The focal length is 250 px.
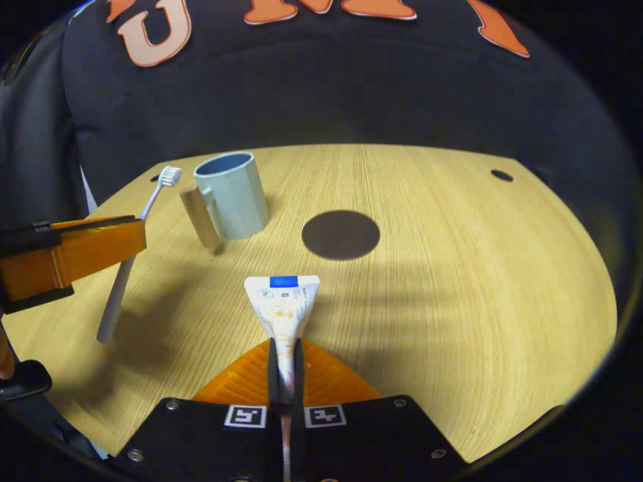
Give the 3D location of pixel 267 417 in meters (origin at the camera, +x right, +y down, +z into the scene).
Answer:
(-0.015, 0.071, 0.061)

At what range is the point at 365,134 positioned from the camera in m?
0.511

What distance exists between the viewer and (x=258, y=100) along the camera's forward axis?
0.462 meters

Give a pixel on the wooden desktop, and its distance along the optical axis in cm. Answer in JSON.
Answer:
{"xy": [474, 277], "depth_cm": 22.2}

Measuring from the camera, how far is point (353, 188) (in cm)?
37.6

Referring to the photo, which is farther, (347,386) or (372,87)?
(372,87)

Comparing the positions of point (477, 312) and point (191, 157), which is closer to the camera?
point (477, 312)

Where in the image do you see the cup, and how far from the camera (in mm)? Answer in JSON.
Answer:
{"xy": [231, 195], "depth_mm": 249}

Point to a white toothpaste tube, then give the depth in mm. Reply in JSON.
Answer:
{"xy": [283, 303], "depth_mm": 147}

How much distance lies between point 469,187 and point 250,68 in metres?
0.532

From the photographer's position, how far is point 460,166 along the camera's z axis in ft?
1.391

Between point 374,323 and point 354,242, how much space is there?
0.113 meters

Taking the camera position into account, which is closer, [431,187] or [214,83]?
[431,187]

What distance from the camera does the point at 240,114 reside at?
1.632 feet

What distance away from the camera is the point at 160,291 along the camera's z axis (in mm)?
230

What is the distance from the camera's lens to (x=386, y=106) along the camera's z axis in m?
0.439

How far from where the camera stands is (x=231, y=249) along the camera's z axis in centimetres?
27.9

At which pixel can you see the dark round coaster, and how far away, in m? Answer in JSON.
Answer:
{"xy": [340, 235], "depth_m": 0.286}

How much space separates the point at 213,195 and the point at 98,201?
81.2 cm

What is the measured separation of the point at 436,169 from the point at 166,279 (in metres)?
0.504

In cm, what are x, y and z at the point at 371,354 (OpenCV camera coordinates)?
(4.5, 10.4, 17.4)
